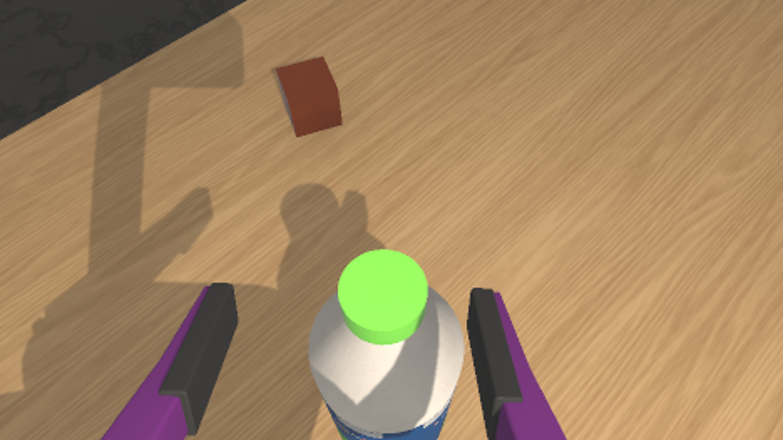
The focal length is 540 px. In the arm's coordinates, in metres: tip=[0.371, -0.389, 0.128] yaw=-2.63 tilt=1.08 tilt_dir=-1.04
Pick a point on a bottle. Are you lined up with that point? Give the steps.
Bottle: pixel (385, 368)
Spot straight below the gripper: (360, 351)
Offset right in the image ≈ 0.009 m
Offset up in the image ≈ -0.005 m
Image right, in the arm's axes = (cos(yaw), sin(yaw)) = (cos(-2.63), sin(-2.63)) = (-0.872, -0.490)
Image up, in the arm's axes = (-sin(yaw), cos(yaw)) = (0.490, -0.872)
Move = offset right × image right + offset up × image up = 0.009 × (-0.872, -0.490) + (-0.005) × (0.490, -0.872) = (-0.010, 0.000) m
Goal = tip + move = (0.371, -0.389) + (-0.010, 0.000) = (0.361, -0.389) m
Length of the move = √((-0.010)² + 0.000²) = 0.010 m
Lined up (within 0.02 m)? 0.010 < 0.02, so yes
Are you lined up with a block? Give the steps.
Block: pixel (310, 96)
Spot straight below the gripper: (360, 351)
Offset right in the image ≈ -0.055 m
Offset up in the image ≈ 0.241 m
Image right, in the arm's axes = (cos(yaw), sin(yaw)) = (cos(-2.63), sin(-2.63)) = (-0.872, -0.490)
Image up, in the arm's axes = (-sin(yaw), cos(yaw)) = (0.490, -0.872)
Move = offset right × image right + offset up × image up = -0.055 × (-0.872, -0.490) + 0.241 × (0.490, -0.872) = (0.166, -0.183) m
Goal = tip + move = (0.371, -0.389) + (0.166, -0.183) = (0.537, -0.572) m
Length of the move = √(0.166² + (-0.183)²) = 0.247 m
Lined up (within 0.02 m)? 0.247 ≥ 0.02, so no
